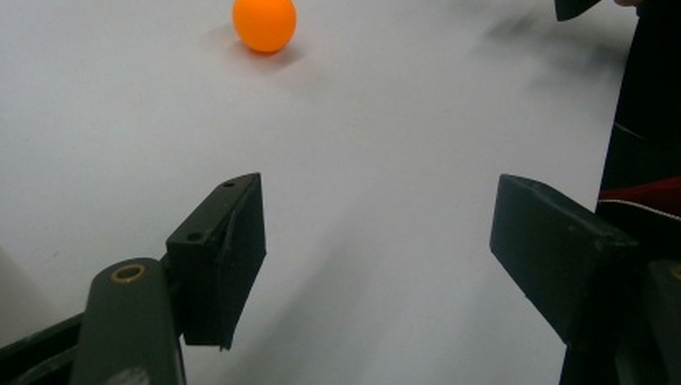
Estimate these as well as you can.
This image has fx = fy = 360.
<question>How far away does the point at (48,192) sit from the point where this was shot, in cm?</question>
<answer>15.2 centimetres.</answer>
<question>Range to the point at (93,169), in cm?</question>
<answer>16.2 centimetres.</answer>
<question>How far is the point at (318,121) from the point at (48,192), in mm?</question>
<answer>132 millimetres.</answer>
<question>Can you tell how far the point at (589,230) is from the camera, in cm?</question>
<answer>7.1 centimetres.</answer>
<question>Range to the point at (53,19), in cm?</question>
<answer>22.2 centimetres.</answer>
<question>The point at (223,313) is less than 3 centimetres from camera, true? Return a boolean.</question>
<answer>False</answer>
